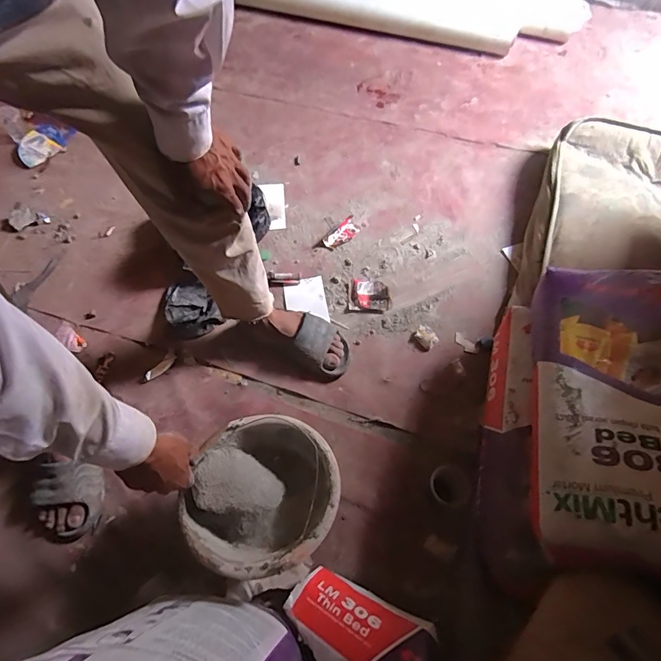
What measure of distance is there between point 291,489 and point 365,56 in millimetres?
1651

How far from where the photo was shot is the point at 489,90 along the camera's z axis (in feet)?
5.040

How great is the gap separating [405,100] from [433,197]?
0.486 metres

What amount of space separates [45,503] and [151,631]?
0.462m

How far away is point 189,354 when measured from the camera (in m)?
0.990

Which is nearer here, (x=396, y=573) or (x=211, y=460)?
(x=211, y=460)

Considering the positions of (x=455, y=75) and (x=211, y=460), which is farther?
(x=455, y=75)

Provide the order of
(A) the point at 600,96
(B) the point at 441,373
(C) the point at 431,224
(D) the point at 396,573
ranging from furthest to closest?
(A) the point at 600,96 > (C) the point at 431,224 > (B) the point at 441,373 > (D) the point at 396,573

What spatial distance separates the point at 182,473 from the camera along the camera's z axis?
1.846ft

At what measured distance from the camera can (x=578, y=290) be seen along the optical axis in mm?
754

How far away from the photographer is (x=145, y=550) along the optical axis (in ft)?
2.587

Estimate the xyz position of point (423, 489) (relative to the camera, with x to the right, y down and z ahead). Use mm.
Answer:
(192, 325, 817)

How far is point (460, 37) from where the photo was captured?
69.27 inches

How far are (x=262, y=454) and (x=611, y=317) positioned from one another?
0.660 meters

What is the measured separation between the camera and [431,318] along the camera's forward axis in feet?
3.370

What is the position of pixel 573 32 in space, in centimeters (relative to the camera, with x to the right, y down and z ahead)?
(102.3, -125.2, 174.4)

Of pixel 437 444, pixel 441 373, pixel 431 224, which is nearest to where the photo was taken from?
pixel 437 444

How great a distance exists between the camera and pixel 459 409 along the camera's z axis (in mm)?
888

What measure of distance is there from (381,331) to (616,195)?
2.504 feet

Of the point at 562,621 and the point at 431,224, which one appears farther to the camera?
the point at 431,224

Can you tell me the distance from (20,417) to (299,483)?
459mm

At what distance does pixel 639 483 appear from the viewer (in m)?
0.532

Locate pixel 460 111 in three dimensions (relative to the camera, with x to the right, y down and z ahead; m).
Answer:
(0.466, -0.783, 1.481)
